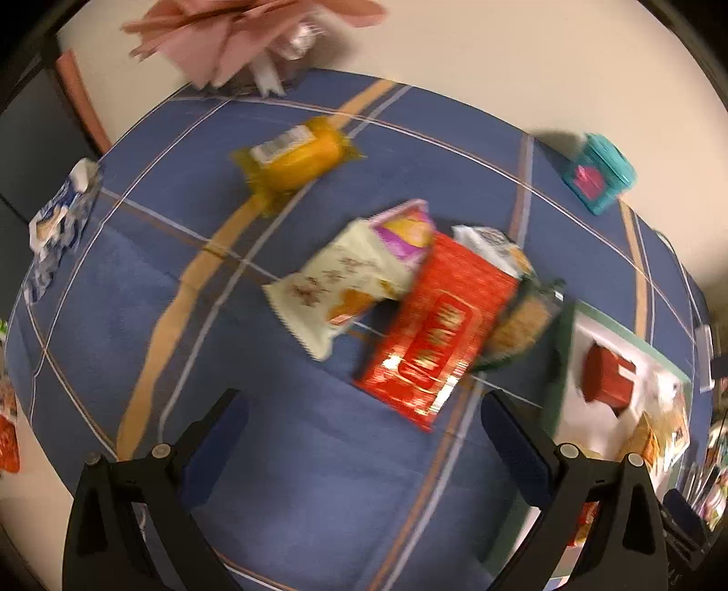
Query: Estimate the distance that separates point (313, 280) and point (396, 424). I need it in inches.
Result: 4.3
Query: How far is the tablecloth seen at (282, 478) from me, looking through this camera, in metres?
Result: 0.156
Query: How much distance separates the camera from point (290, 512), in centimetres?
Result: 14.8
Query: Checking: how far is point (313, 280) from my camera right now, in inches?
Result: 7.2
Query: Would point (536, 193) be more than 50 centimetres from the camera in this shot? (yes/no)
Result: No.
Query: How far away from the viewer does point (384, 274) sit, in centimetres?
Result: 18.4
